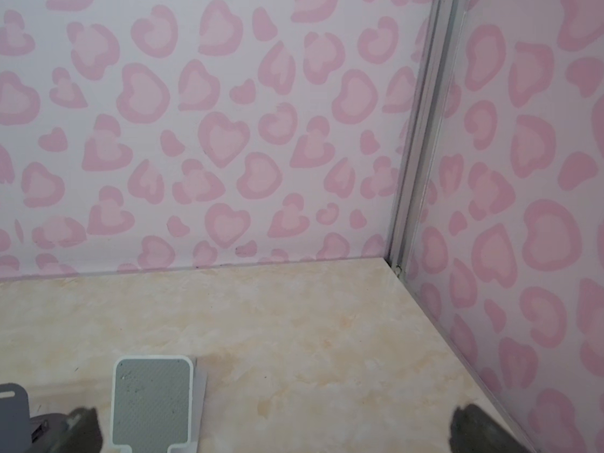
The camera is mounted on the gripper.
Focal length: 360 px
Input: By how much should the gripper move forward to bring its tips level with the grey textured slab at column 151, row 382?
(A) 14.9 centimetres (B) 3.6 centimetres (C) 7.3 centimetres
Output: (A) 14.9 centimetres
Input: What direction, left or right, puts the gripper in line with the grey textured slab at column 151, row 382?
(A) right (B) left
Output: (B) left
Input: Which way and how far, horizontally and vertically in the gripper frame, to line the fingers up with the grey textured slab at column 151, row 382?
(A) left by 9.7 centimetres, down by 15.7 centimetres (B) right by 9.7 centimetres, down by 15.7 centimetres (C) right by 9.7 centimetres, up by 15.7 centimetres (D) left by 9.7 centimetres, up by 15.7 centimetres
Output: (A) left by 9.7 centimetres, down by 15.7 centimetres
